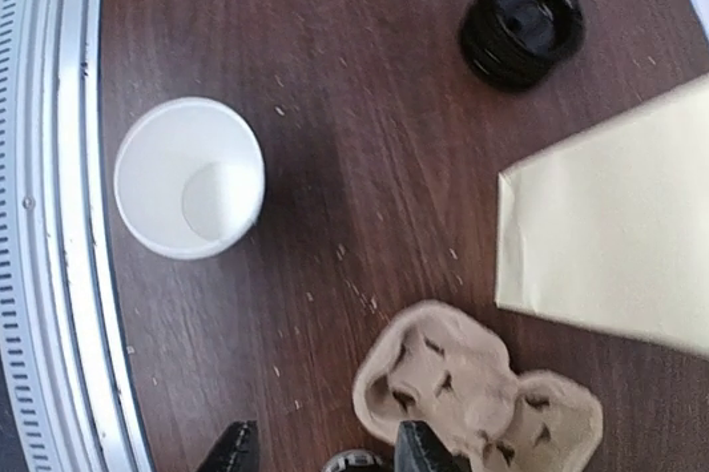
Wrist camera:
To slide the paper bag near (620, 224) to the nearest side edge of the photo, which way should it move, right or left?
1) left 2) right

2)

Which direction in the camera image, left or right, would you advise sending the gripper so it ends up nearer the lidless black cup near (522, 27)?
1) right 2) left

1)

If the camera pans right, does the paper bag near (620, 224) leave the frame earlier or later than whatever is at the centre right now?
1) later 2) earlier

1)

